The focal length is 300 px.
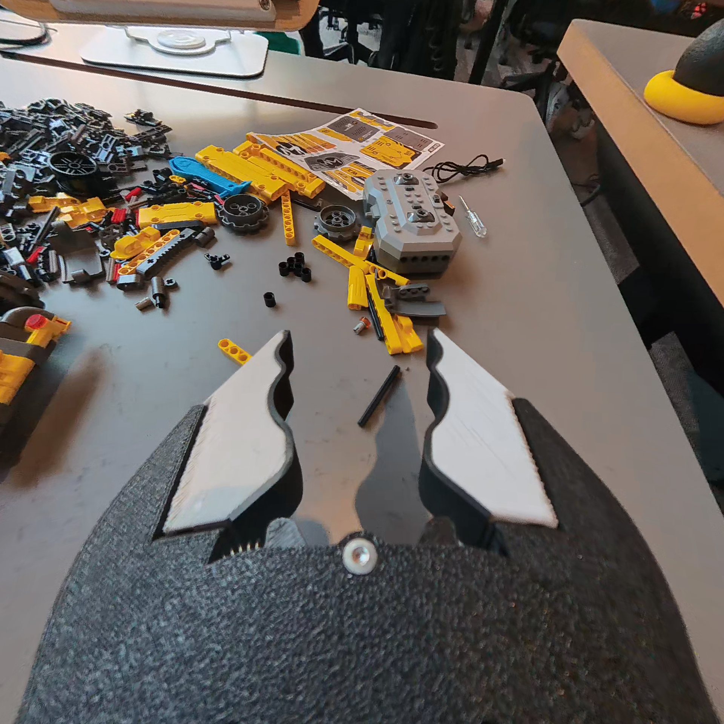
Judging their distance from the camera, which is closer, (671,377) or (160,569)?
(160,569)

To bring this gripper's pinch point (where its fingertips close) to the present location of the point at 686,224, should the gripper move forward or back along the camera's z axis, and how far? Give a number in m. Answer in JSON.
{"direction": "forward", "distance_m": 0.062}

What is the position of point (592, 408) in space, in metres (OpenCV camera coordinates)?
(0.152, 0.030, 0.200)

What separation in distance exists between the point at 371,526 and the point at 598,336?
218 mm

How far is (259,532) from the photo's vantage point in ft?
0.221

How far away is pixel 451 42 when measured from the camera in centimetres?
150.7

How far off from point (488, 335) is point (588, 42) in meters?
0.421

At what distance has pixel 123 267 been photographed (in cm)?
21.3

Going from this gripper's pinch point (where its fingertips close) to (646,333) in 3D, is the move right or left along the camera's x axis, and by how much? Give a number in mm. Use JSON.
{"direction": "right", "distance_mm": 310}

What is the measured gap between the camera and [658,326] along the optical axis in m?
0.317

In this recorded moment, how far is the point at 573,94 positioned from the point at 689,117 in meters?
2.222

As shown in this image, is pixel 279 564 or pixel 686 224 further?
pixel 686 224

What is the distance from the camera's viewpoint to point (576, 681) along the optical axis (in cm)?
3.9

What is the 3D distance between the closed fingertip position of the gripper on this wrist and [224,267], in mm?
144

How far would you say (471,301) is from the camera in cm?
23.9

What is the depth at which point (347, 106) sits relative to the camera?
0.396 metres

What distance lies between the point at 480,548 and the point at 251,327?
18.5cm

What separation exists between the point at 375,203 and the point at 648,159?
23.0 cm

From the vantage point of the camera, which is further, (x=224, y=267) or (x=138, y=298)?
(x=224, y=267)

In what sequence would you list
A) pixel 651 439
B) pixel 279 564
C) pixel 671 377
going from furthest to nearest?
1. pixel 671 377
2. pixel 651 439
3. pixel 279 564

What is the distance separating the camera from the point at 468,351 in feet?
0.704

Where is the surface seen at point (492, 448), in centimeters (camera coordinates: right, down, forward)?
(3.3, 2.2, 7.6)

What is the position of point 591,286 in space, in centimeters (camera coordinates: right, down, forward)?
(19.7, -6.5, 26.1)

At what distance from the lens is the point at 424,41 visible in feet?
4.344

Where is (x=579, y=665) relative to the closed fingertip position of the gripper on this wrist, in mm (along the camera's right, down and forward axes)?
(29, 55, -112)

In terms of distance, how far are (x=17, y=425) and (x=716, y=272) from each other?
1.373ft

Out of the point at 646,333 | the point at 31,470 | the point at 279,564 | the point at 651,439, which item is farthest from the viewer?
the point at 646,333
